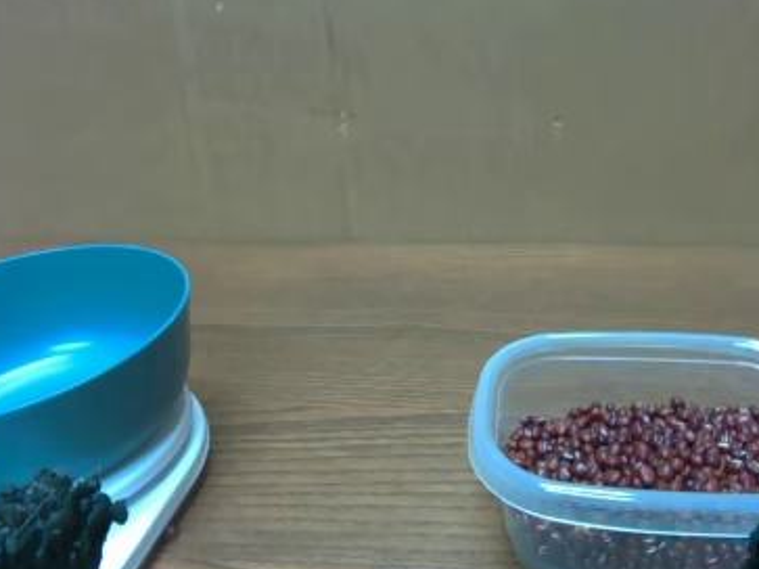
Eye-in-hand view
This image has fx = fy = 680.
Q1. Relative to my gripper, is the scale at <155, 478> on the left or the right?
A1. left

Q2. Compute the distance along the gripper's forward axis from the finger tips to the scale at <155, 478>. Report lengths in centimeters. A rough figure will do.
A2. ~19 centimeters

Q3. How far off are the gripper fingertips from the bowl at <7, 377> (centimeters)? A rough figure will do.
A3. ~38 centimeters

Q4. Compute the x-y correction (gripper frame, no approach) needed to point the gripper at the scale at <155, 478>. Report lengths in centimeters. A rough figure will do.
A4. 14 centimeters left, 16 centimeters down

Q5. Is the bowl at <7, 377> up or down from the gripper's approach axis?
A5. down

